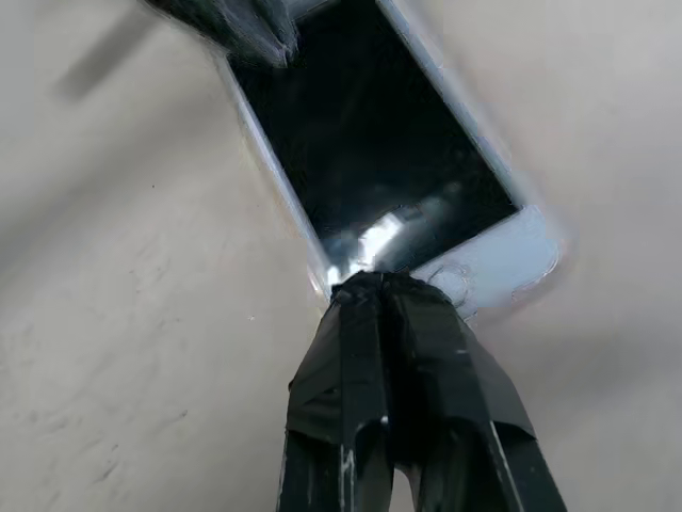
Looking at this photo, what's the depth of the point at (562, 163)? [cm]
10.3 cm.
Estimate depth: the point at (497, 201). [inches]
4.0 in.
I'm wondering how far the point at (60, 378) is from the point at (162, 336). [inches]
1.1 in.
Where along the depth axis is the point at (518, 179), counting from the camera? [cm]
10.3 cm.
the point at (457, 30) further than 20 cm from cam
Nope.
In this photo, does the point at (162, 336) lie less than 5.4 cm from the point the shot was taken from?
Nope.
